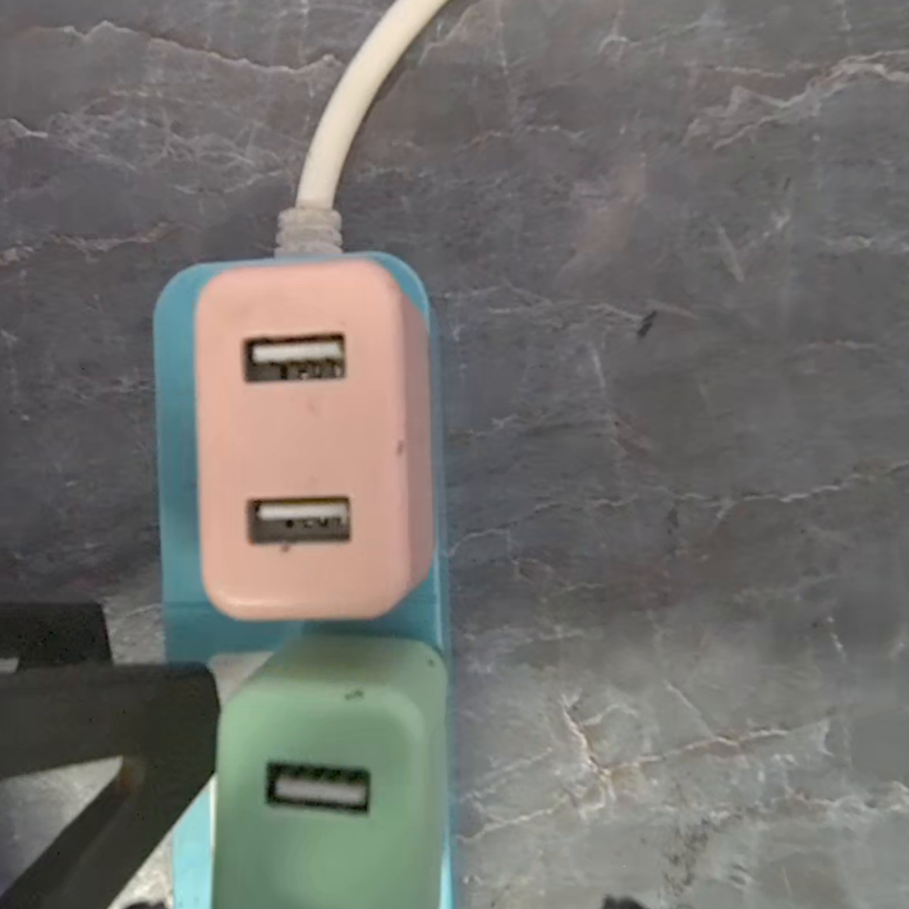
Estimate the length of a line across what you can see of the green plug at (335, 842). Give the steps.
True size ≈ 2.8 cm
Edges: (214, 835), (442, 850)
Size in the image = sqrt((442 - 214)^2 + (850 - 835)^2) = 228 px
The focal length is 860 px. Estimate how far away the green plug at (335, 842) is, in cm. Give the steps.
Distance from the camera = focal length * true size / size in the image = 860 * 2.8 / 228 = 10.6 cm
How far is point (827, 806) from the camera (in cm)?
16.7
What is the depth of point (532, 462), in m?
0.174
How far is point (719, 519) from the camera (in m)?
0.170
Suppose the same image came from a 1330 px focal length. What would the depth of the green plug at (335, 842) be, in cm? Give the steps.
Distance from the camera = focal length * true size / size in the image = 1330 * 2.8 / 228 = 16.3 cm
